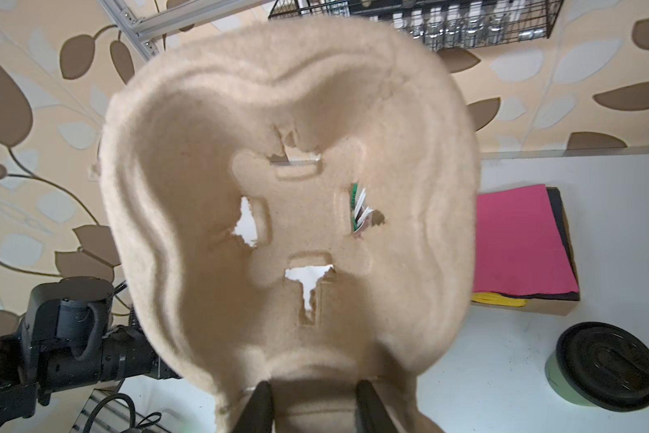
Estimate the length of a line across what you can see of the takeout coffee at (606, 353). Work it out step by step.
Actual size ≈ 8.8 cm
Endpoints: (598, 406), (612, 325)
Size in the image = √((612 - 598)² + (406 - 325)²) = 82 px
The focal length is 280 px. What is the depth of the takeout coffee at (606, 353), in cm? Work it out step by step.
Depth = focal length × actual size / size in the image = 280 × 8.8 / 82 = 30.0 cm
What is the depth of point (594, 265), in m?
0.463
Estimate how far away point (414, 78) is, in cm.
6.6
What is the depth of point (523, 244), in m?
0.471
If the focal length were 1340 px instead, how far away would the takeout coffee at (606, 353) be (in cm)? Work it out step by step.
Depth = focal length × actual size / size in the image = 1340 × 8.8 / 82 = 143.8 cm
